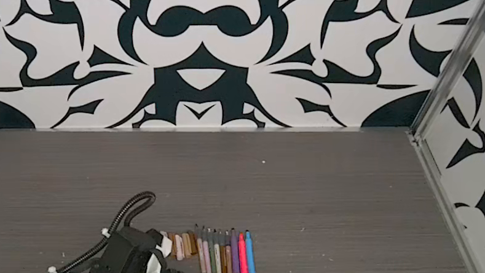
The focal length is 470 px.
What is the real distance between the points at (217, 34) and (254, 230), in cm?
45.2
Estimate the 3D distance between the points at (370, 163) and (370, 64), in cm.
25.2
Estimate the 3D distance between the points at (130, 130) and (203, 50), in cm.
30.7
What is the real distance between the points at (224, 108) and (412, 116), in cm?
51.2
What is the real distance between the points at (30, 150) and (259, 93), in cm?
62.1
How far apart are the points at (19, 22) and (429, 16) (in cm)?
90.3
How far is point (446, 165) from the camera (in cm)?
116.5
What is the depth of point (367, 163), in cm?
120.4
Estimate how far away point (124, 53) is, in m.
1.103
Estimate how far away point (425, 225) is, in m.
1.085
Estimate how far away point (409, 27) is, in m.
1.057
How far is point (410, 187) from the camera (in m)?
1.132
